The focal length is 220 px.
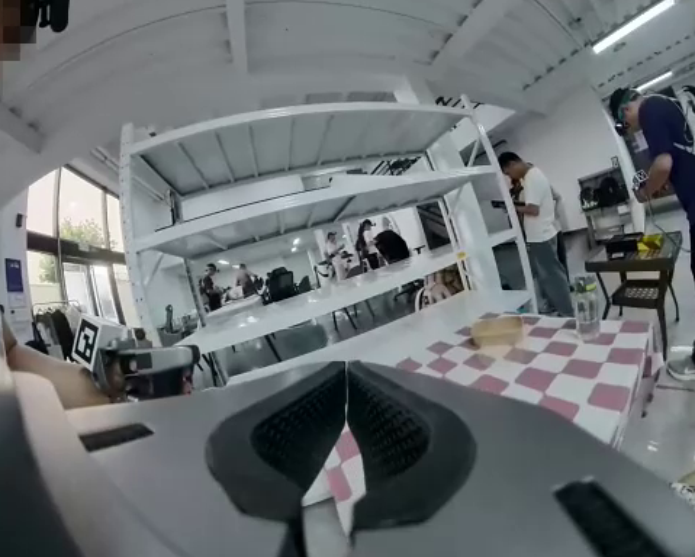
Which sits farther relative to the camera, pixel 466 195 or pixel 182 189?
pixel 466 195

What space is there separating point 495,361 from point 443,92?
9.049 feet

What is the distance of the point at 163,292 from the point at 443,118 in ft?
24.219

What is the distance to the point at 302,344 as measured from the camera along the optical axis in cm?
289.7

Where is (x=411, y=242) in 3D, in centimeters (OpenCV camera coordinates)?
(122.7, -67.0, 406.6)

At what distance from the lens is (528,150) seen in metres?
3.253

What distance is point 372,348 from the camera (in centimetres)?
121.2

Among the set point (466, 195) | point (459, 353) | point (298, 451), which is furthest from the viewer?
point (466, 195)

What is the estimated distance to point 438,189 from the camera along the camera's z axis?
1336 mm

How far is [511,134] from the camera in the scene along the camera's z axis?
3.388m

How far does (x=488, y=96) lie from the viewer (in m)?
2.014

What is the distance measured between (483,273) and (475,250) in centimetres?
76.4

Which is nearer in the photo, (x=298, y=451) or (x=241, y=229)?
(x=298, y=451)

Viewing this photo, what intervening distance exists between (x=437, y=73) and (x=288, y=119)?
2091mm

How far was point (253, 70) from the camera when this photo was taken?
45.21 inches

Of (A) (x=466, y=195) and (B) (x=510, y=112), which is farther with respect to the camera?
(B) (x=510, y=112)

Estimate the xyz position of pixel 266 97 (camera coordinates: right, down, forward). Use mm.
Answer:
(-678, -1483, 1399)

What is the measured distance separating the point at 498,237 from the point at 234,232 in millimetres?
1435

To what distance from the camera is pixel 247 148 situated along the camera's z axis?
966 millimetres

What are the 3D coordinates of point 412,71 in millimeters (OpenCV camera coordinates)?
(660, -2016, 1571)

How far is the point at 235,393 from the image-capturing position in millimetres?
73

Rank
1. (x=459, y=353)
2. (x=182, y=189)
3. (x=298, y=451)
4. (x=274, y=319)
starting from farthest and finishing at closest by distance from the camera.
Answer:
(x=182, y=189) > (x=274, y=319) > (x=459, y=353) > (x=298, y=451)

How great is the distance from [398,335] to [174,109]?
231.2cm
